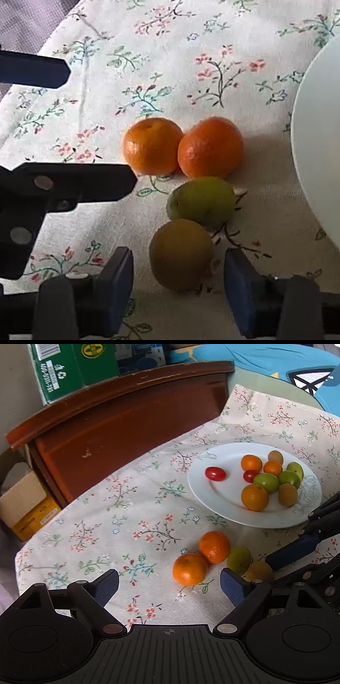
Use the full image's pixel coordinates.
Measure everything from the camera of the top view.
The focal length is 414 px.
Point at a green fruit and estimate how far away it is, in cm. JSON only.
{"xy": [201, 199], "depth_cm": 17.6}
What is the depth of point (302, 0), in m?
0.276
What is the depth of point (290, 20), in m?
0.265
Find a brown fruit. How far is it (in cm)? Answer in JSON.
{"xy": [182, 254], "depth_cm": 14.1}
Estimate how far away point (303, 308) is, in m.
0.080
